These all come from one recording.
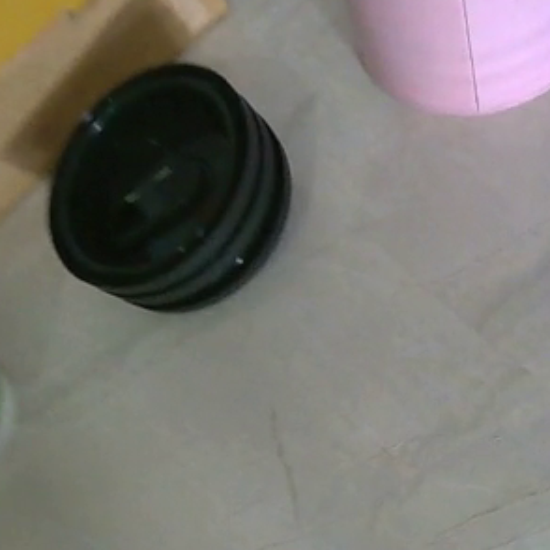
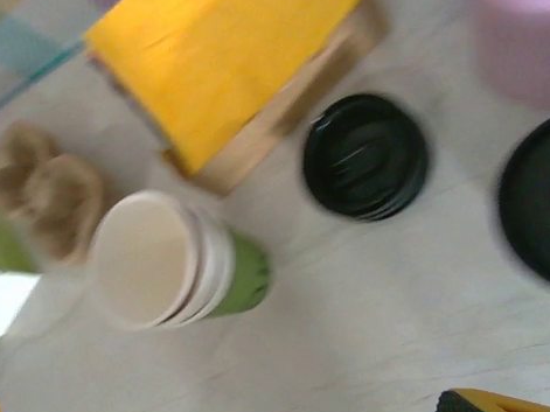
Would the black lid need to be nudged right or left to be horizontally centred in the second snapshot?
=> left
